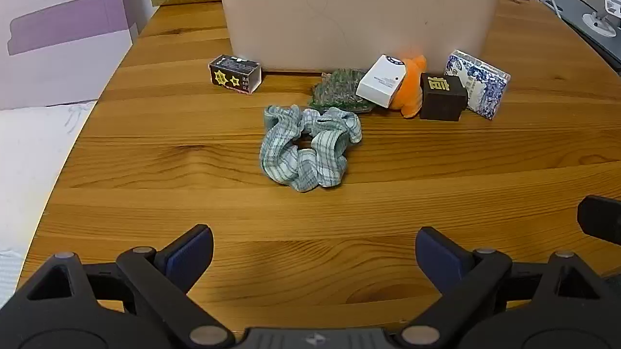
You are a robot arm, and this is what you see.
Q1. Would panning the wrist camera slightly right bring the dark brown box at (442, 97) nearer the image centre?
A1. yes

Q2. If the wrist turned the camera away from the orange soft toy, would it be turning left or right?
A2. left

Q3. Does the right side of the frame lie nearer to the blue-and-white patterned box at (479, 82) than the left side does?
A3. yes

